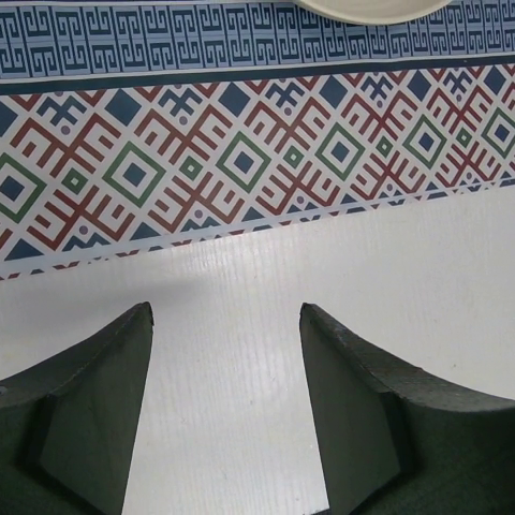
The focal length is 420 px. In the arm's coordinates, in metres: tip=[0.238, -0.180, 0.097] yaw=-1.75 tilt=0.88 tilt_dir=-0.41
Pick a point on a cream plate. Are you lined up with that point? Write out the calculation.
Cream plate: at (373, 15)
Where the gripper would land if it went straight down: (185, 289)
Offset right in the picture ≈ 0.102 m
Offset up in the picture ≈ 0.152 m
Picture right, in the arm's axes = (cos(yaw), sin(yaw)) = (cos(-1.75), sin(-1.75)) = (-0.178, -0.984)
Picture up, in the arm's axes = (-sin(yaw), cos(yaw)) = (0.984, -0.178)
Move = offset right * picture right + offset up * picture up = 0.102 * (-0.178, -0.984) + 0.152 * (0.984, -0.178) = (0.131, -0.127) m
Goal = tip + move = (0.238, -0.180) + (0.131, -0.127) = (0.369, -0.307) m
Length of the move = sqrt(0.131^2 + (-0.127)^2) = 0.182 m
Lined up (within 0.02 m)? 0.182 >= 0.02, so no
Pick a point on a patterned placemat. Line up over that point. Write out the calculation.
Patterned placemat: at (61, 134)
Where the gripper would land if it went straight down: (185, 289)
Offset right in the picture ≈ -0.065 m
Offset up in the picture ≈ 0.082 m
Picture right, in the arm's axes = (cos(yaw), sin(yaw)) = (cos(-1.75), sin(-1.75)) = (-0.178, -0.984)
Picture up, in the arm's axes = (-sin(yaw), cos(yaw)) = (0.984, -0.178)
Move = offset right * picture right + offset up * picture up = -0.065 * (-0.178, -0.984) + 0.082 * (0.984, -0.178) = (0.092, 0.049) m
Goal = tip + move = (0.238, -0.180) + (0.092, 0.049) = (0.330, -0.131) m
Length of the move = sqrt(0.092^2 + 0.049^2) = 0.104 m
Already lined up (within 0.02 m)? 0.104 >= 0.02, so no
